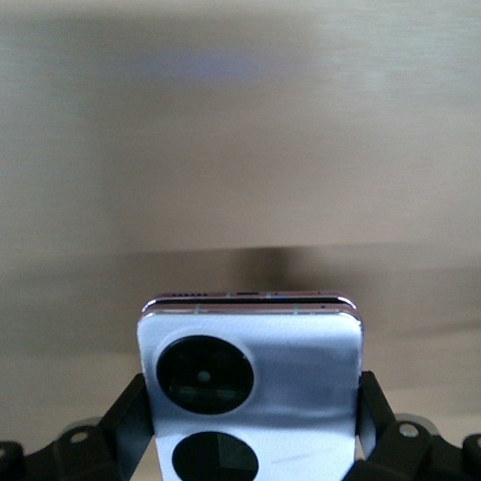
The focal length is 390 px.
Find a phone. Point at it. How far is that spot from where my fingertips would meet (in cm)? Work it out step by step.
Where the fingertips would meet: at (255, 383), depth ≈ 16.4 cm
Phone: at (253, 383), depth ≈ 13.0 cm
Forward = object depth - fingertip depth = 13.0 - 16.4 = -3.4 cm
Right of the fingertips ≈ 0.1 cm
Down from the fingertips ≈ -1.2 cm
Total distance = √(forward² + right² + down²) = √((-3.4)² + 0.1² + (-1.2)²) = 3.6 cm
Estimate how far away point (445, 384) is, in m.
0.213
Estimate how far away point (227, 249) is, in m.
0.174
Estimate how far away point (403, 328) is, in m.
0.195
